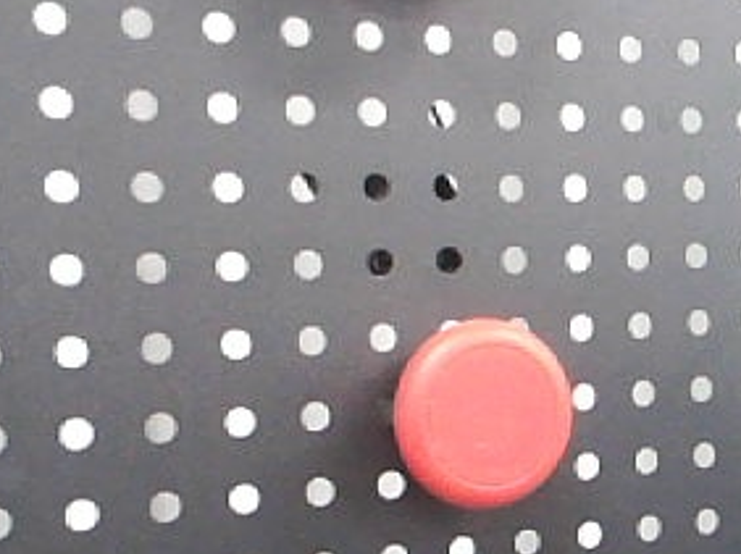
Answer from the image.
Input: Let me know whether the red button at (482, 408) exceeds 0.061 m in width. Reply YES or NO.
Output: NO.
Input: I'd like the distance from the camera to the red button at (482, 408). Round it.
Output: 26 cm.
